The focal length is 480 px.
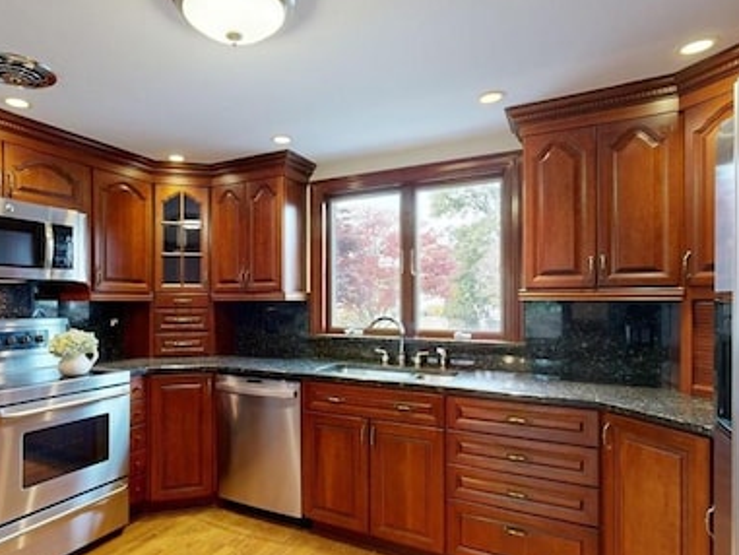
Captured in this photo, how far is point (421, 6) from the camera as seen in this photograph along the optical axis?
5.48 feet

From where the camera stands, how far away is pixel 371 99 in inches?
94.9

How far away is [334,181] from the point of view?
343 cm

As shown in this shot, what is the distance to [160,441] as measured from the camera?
2.81m

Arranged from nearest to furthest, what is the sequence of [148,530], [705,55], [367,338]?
[705,55]
[148,530]
[367,338]

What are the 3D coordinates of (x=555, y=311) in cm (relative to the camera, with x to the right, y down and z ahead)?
(99, 19, 283)

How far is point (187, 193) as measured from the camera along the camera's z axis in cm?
335

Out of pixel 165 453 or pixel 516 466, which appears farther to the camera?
pixel 165 453

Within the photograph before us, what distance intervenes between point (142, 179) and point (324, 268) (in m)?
1.40

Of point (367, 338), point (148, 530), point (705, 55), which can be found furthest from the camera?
point (367, 338)

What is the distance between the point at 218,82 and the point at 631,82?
1.82m

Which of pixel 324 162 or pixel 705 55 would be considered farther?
pixel 324 162

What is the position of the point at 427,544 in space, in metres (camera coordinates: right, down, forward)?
(0.27, 1.33, 2.42)

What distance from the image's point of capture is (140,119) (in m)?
2.48

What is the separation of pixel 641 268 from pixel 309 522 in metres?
2.18

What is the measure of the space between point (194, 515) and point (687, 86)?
3.34 m

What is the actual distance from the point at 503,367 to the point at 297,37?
2.08 m

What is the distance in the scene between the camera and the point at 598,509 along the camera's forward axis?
7.11 feet

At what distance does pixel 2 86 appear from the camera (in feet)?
6.65

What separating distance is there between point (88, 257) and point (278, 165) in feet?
4.41

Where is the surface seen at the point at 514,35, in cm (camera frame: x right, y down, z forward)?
(51, -87, 190)

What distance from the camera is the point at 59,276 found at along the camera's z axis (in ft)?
8.29

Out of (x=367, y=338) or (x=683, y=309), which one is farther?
(x=367, y=338)
